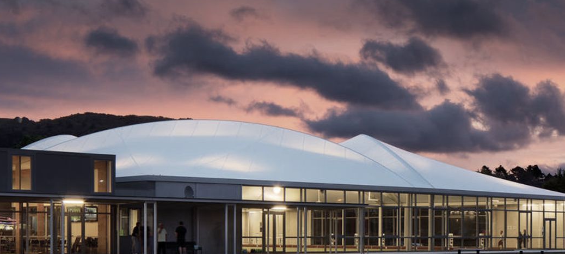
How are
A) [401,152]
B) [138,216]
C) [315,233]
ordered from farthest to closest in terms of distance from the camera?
[401,152]
[315,233]
[138,216]

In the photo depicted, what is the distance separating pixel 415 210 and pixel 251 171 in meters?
9.27

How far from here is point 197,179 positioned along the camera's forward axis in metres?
43.7

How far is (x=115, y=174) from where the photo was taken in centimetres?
4498

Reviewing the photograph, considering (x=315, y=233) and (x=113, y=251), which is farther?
(x=315, y=233)

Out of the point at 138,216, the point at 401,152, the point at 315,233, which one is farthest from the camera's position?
the point at 401,152

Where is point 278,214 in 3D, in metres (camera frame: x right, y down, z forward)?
(-0.20, 4.15, 48.77)

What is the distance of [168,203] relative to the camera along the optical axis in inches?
1644

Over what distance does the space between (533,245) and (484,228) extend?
12.7 ft

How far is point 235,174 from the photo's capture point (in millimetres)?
47974

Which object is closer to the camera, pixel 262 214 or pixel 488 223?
pixel 262 214

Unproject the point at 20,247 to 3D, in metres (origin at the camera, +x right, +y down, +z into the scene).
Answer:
(-9.98, 4.58, 38.91)

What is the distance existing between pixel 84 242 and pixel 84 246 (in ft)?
0.55

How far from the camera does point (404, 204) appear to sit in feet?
171

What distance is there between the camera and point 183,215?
1692 inches

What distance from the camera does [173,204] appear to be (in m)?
42.0

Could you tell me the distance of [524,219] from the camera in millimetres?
56927

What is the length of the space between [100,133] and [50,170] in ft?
65.5

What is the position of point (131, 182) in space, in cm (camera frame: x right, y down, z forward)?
(-631, 234, 4283)

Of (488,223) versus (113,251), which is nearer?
(113,251)

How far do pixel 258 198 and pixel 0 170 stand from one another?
13611mm

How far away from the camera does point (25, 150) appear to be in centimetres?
3763

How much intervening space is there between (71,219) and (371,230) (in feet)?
54.7
